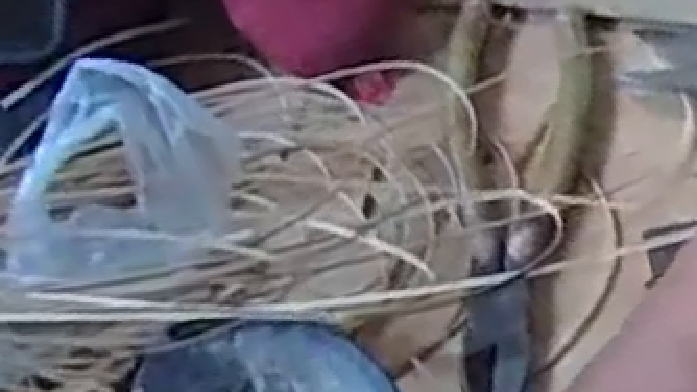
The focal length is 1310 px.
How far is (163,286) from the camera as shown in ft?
1.385

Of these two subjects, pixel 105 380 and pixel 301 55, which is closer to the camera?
pixel 105 380

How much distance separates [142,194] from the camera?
1.349 ft

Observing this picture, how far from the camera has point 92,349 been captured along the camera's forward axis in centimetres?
42.8

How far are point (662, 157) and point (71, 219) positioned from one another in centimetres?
21.4

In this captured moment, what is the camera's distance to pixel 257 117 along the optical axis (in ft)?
1.515

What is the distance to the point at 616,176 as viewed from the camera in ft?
1.565

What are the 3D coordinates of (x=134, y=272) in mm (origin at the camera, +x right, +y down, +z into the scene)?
(-68, 24, 422)

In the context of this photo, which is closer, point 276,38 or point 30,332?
point 30,332

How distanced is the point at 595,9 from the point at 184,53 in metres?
0.160

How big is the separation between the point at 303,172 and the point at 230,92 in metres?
0.038

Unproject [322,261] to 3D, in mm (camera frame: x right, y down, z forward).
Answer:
(-8, 21, 427)

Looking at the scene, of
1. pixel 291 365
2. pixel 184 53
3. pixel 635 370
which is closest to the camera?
pixel 635 370

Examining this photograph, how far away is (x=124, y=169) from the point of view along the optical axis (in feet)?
1.345

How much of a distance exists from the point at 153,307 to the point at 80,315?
24mm

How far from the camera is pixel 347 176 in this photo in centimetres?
45.9

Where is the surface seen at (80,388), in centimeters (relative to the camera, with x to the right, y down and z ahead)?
(-8.6, 6.2, 42.5)

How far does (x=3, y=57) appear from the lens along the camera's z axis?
46.0 cm

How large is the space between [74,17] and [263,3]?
6.7 centimetres

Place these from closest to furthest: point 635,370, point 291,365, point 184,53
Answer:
point 635,370 < point 291,365 < point 184,53

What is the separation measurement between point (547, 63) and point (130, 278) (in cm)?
18.3

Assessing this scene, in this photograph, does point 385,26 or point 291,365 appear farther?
point 385,26

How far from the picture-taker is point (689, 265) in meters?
0.253
